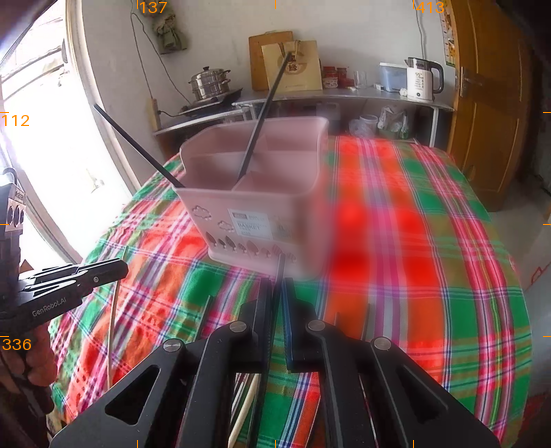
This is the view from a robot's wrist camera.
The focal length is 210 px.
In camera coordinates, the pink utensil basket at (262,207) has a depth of 16.7 cm.
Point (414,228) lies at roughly 23.5 cm from the camera.
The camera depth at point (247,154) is 18.5 cm.
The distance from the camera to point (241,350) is 6.7 cm.
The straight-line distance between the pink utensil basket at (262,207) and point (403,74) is 129.4 cm.
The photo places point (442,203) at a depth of 25.6 cm.
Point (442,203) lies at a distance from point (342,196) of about 17.1 cm.
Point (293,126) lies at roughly 19.8 cm from the camera.
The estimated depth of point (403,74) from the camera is 78.0 cm.
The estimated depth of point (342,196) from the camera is 30.3 cm.
